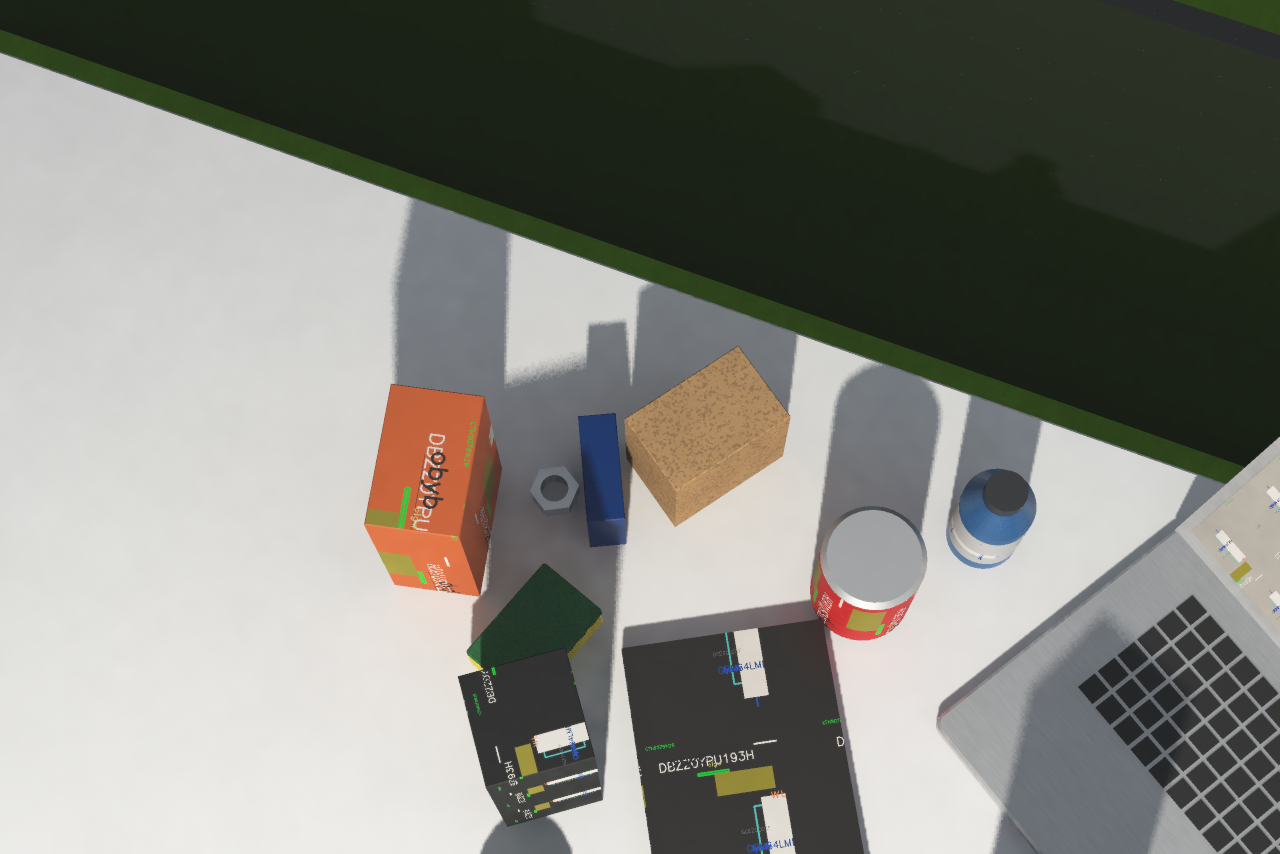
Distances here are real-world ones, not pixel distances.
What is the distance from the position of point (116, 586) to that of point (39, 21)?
1.071 meters

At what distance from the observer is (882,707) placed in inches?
59.59

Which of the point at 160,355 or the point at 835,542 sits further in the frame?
the point at 160,355

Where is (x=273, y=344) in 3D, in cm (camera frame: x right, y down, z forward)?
(-28.2, -6.4, 160.3)

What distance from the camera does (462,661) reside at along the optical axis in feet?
5.007

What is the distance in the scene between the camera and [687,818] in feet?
4.836

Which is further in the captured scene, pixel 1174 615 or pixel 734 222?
pixel 734 222

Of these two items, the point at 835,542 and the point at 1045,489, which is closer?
the point at 835,542

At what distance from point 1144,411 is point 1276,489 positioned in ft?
2.564

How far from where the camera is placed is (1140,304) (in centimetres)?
200.6

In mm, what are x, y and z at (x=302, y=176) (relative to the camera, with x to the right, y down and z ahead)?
(-267, -198, 1646)

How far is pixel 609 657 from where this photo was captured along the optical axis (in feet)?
5.008

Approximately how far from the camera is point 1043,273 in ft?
6.634

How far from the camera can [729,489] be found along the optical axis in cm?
155.8

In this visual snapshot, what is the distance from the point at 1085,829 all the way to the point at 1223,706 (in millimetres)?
137

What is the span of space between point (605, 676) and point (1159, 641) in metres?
0.404

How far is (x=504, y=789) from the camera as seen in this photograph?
1.325m
